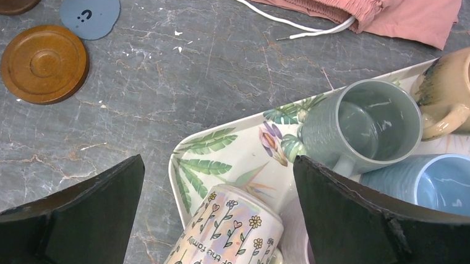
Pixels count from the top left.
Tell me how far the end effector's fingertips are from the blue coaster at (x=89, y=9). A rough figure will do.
About 35 cm
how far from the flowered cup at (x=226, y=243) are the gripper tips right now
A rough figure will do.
About 11 cm
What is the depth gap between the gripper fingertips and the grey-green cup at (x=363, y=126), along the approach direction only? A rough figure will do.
About 14 cm
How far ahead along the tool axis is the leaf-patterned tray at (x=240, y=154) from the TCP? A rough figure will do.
About 11 cm
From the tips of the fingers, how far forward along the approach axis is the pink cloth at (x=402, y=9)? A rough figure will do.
About 29 cm
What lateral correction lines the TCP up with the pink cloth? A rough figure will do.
Right: 26 cm
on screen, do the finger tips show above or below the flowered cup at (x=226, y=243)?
Above
